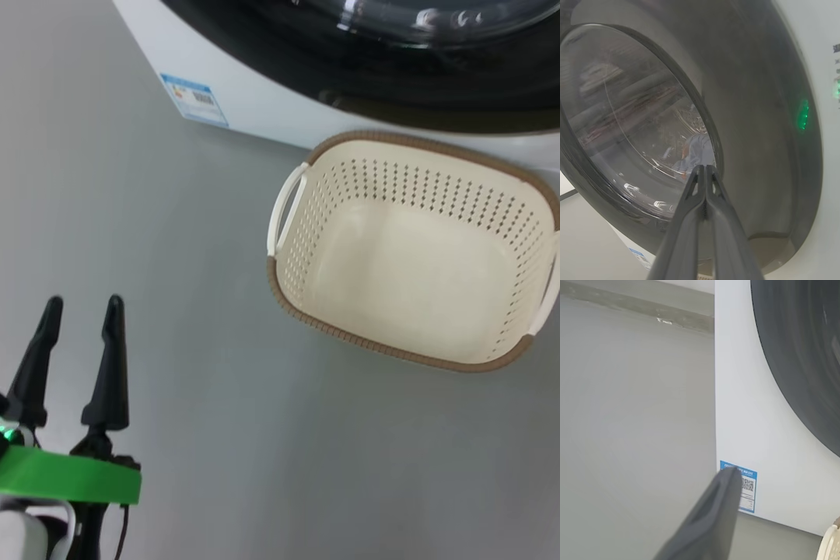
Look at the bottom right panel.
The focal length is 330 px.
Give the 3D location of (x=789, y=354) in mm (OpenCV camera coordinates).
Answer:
(104, -80, 389)

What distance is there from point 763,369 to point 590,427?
0.582 meters

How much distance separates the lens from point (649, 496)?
2.360 feet

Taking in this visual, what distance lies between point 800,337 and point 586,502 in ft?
1.744

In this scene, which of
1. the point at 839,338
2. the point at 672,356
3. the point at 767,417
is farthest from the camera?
the point at 672,356

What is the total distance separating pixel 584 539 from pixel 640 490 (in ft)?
0.435

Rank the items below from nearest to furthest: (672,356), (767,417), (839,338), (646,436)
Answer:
(839,338) → (767,417) → (646,436) → (672,356)

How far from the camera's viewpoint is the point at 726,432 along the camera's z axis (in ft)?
1.801

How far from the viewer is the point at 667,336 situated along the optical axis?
53.34 inches

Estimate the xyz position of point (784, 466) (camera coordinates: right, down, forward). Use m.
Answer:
(0.134, 0.077, 0.526)

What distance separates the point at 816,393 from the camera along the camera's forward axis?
1.301 feet

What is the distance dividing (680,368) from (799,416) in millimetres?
787

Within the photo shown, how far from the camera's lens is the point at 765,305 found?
37.0cm

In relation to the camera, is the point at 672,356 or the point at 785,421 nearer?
the point at 785,421

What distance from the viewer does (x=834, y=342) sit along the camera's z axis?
374 mm

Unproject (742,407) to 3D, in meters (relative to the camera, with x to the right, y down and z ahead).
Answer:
(0.062, -0.019, 0.505)

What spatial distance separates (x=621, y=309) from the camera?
157.2 centimetres

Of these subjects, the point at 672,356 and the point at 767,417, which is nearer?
the point at 767,417

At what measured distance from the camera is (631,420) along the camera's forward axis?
93.8 cm

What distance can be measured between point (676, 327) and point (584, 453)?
0.755 meters

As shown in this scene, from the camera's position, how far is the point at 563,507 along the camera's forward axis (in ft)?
2.331

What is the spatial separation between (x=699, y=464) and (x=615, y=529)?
21.6 cm

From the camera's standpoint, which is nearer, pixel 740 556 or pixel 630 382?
pixel 740 556
